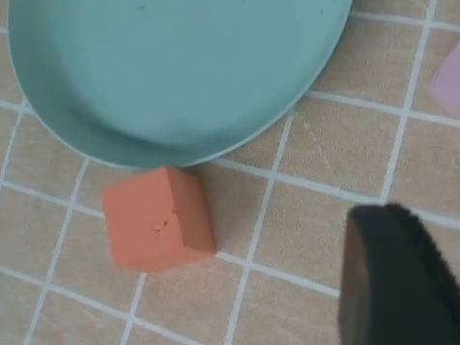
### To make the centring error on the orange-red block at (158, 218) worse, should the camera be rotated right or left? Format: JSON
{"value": "right"}

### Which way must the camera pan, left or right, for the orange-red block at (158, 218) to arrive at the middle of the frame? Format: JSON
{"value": "left"}

